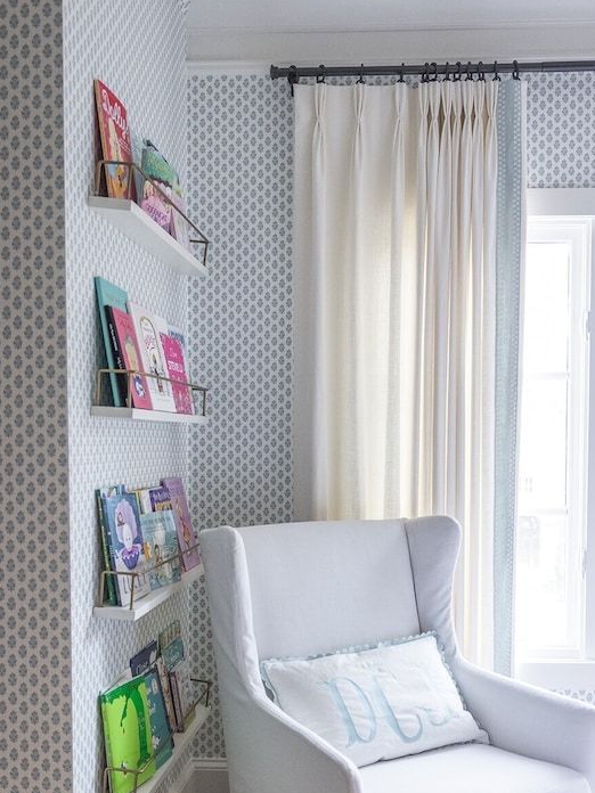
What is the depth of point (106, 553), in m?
1.936
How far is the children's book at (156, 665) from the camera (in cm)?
234.0
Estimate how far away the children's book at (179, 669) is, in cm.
254.1
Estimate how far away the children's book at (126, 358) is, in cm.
201.0
